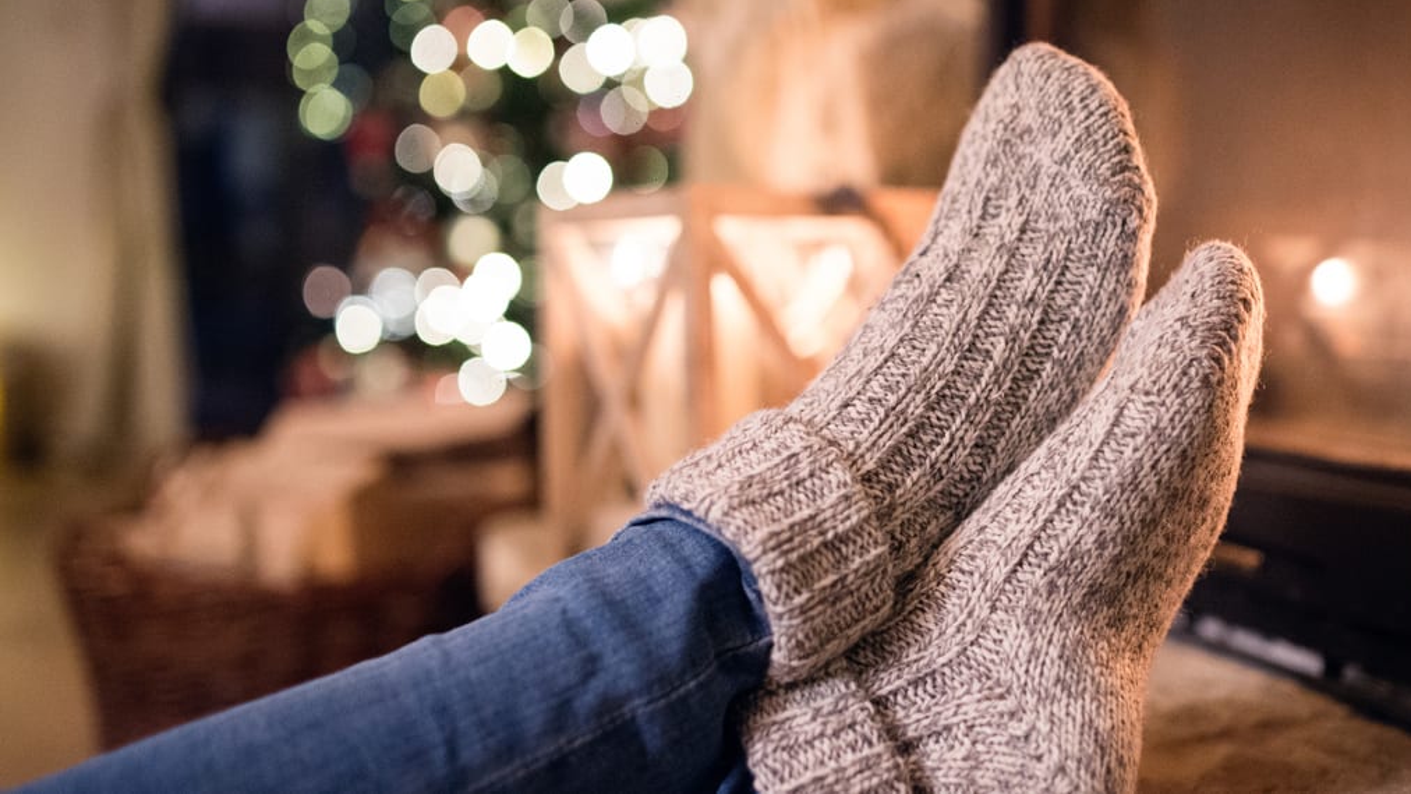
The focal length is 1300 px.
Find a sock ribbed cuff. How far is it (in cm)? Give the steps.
Pixel: (794, 533)
Edge pixels: (729, 429), (856, 639)
Size in the image = √((856 - 729)² + (639 - 429)²) = 245 px
Real size ≈ 10.0 cm
Depth = focal length · real size / size in the image = 1300 · 10.0 / 245 = 53.1 cm
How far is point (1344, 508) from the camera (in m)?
0.744
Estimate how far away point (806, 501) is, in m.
0.540
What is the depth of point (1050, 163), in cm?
68.4
